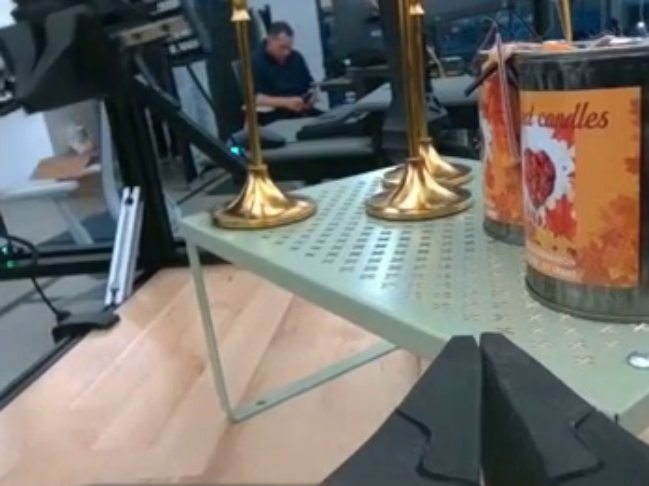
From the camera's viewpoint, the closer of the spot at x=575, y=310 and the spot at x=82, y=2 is the spot at x=575, y=310.
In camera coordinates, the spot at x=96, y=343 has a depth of 627 millimeters.
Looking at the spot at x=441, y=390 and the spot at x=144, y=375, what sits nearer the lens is the spot at x=441, y=390.
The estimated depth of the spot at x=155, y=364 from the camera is 565 millimeters.
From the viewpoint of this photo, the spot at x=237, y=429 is 443 millimeters away.
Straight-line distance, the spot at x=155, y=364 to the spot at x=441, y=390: 520 millimeters.
